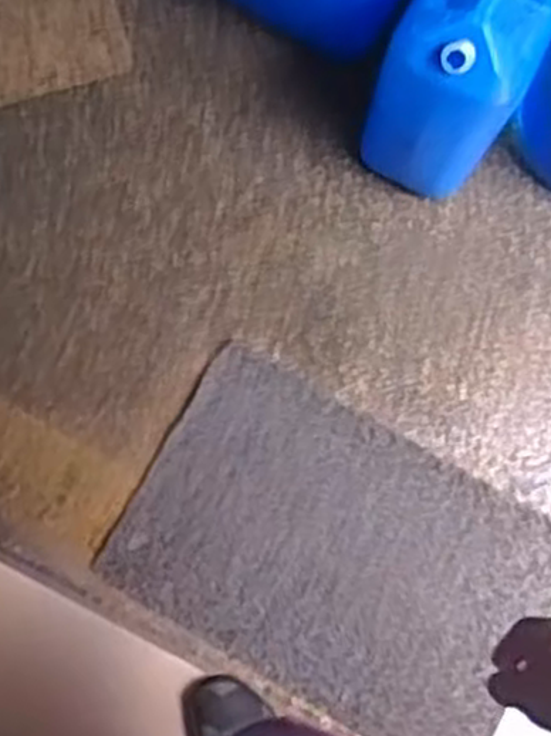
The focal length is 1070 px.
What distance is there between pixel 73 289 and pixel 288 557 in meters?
0.510

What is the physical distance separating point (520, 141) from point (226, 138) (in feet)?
1.469

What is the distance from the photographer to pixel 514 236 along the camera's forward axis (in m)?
1.661

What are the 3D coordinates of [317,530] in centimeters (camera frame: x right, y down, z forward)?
(5.7, 23.0, 155.0)

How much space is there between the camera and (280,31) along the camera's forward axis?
1.679m

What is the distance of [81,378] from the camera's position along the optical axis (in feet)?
5.176

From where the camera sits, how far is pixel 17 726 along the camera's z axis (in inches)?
52.41

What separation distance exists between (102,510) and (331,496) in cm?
32.8

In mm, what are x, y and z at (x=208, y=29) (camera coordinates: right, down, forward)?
(-109, -547, 1697)

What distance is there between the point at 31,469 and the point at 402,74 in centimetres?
75.5

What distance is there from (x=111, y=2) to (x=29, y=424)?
2.297 ft

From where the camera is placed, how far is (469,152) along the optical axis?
1572 mm

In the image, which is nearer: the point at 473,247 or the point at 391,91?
the point at 391,91

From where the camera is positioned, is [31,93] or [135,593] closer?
[135,593]

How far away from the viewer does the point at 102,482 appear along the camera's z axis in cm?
154.0

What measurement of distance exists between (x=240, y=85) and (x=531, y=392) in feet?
2.133

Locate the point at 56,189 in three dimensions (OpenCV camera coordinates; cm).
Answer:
(-34.4, -27.9, 164.3)

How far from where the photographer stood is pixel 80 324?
1599mm

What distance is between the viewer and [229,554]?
1532mm

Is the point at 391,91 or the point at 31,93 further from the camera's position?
the point at 31,93

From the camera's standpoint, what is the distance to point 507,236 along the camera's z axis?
1661 millimetres
